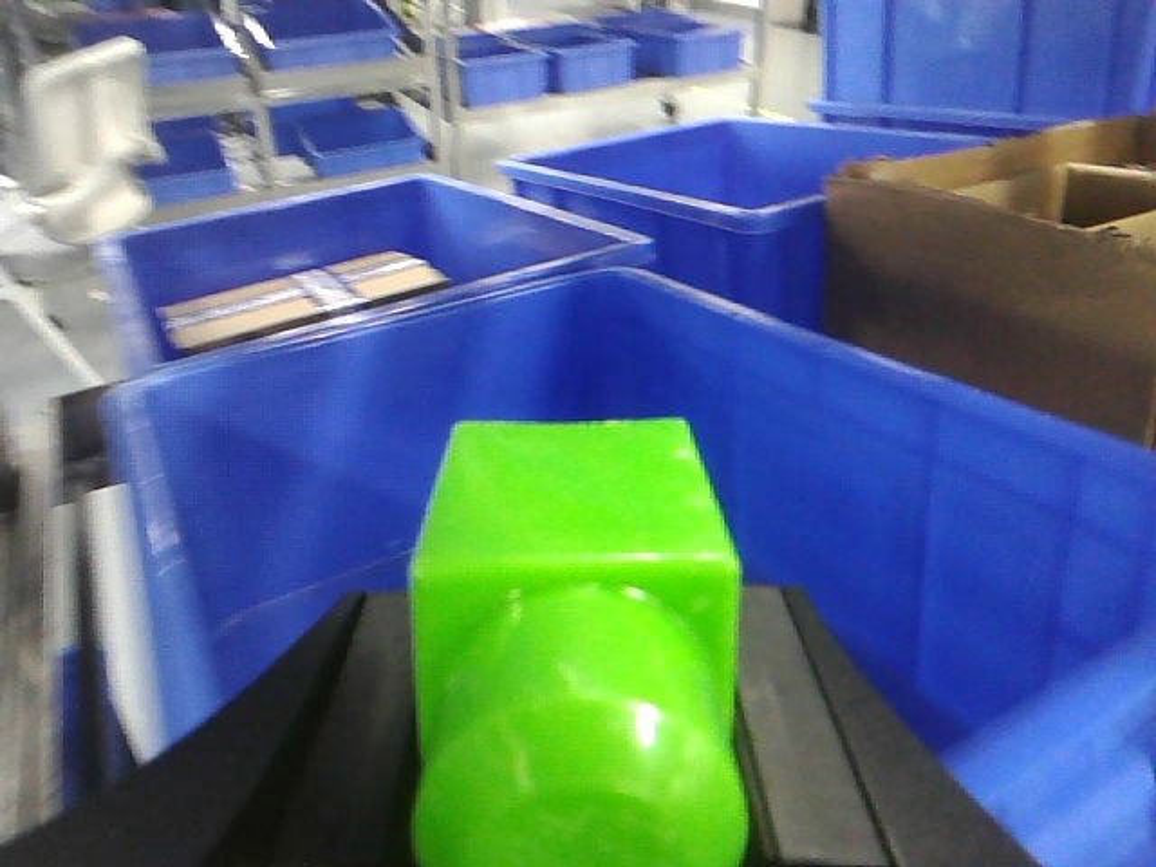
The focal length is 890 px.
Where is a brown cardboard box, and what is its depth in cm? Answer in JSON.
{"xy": [1014, 270], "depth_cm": 53.5}
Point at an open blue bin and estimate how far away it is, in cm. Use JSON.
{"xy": [941, 524], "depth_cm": 40.1}
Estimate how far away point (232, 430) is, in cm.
50.5
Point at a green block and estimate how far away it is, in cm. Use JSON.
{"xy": [573, 524], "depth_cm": 9.0}
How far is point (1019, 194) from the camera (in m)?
0.736
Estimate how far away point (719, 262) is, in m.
0.719
